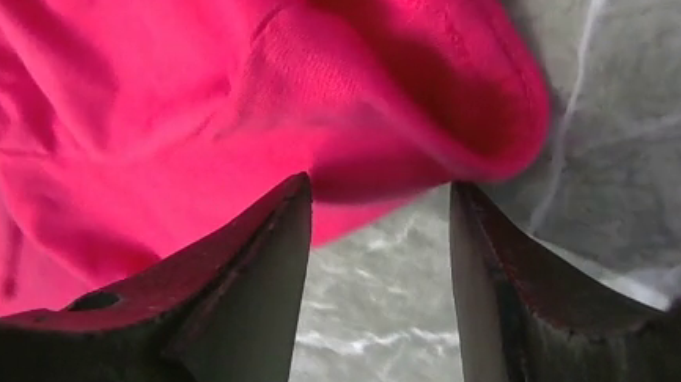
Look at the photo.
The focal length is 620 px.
How far forward along the gripper's pointing direction does the red cloth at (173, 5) sit relative to the gripper's fingertips? -> 4.5 centimetres
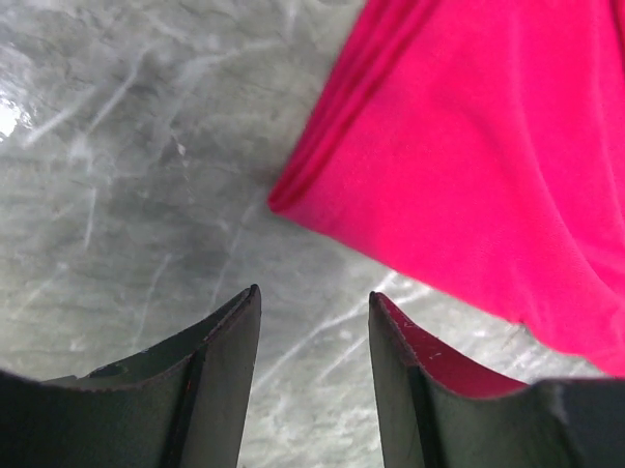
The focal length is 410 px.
How far forward along the gripper's pointing direction does the red cloth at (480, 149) sit relative to the gripper's fingertips? -> 6.1 centimetres
